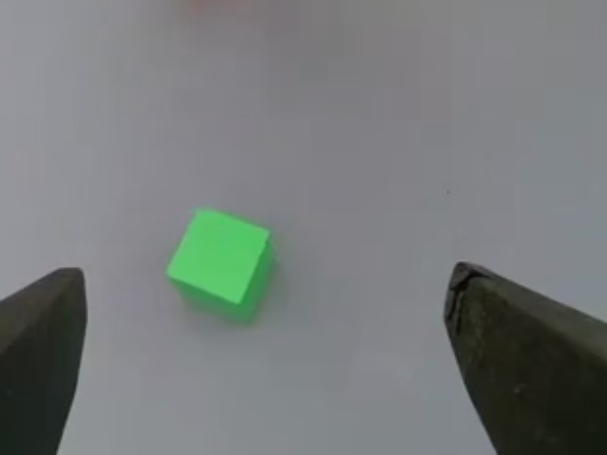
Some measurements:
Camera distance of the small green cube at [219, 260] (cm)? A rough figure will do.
about 23 cm
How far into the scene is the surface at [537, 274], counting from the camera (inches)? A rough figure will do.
about 10 in
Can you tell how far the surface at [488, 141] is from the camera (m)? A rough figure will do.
about 0.28 m
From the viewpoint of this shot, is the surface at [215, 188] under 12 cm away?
nope
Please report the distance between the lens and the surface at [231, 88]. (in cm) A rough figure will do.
about 29 cm
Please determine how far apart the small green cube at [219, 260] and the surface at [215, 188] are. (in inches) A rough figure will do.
about 2 in
